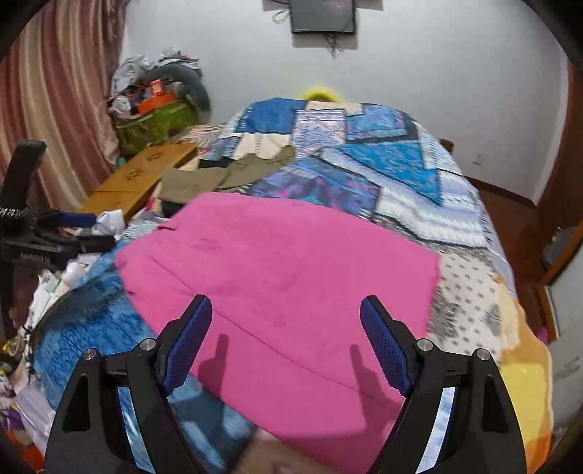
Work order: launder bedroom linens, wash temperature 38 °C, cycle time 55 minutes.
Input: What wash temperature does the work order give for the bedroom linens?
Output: The work order gives a wash temperature of 38 °C.
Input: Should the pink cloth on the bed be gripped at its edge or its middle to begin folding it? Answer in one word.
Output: Edge
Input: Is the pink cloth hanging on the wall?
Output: No, the pink cloth is spread out on the bed.
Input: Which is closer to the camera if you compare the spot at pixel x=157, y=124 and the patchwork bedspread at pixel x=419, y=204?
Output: The patchwork bedspread.
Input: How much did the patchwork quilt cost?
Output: Can't tell from the photo.
